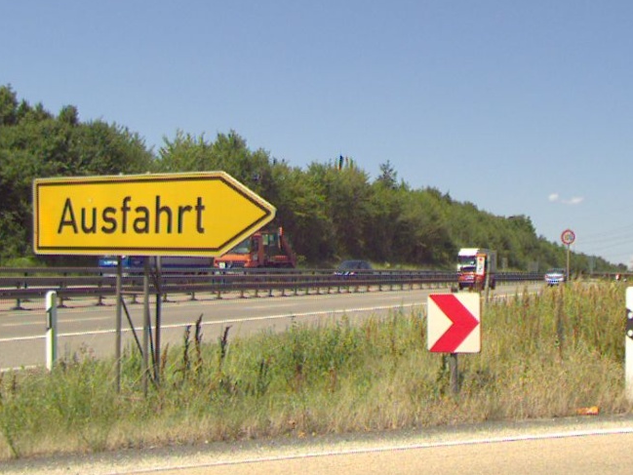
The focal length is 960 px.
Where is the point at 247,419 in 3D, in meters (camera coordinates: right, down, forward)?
(-0.52, 1.30, 7.12)

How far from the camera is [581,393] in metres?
8.07

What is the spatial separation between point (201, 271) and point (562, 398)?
3191cm

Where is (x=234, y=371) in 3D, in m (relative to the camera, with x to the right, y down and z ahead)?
(-0.98, 1.53, 11.33)

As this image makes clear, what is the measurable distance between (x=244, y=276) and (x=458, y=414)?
34136 mm

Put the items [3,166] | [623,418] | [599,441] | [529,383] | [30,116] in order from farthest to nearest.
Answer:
[30,116], [3,166], [529,383], [623,418], [599,441]

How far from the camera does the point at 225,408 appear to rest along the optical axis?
7007mm

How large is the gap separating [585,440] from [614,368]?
262 centimetres

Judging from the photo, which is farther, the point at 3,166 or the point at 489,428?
the point at 3,166

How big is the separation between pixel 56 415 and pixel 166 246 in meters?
1.83

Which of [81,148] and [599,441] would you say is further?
[81,148]

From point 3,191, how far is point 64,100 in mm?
9129

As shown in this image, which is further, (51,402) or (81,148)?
(81,148)

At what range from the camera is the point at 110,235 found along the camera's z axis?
944 cm

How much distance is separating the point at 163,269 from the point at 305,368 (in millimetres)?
25488

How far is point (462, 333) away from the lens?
837cm

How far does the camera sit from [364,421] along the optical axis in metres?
7.33

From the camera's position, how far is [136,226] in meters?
9.25

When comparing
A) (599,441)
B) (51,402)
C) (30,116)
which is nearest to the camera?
(599,441)

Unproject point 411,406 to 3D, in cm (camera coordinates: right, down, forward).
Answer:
(76, 131, 773)

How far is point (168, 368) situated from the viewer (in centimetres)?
1229

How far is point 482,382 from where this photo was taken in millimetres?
8265

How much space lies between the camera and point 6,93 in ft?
241
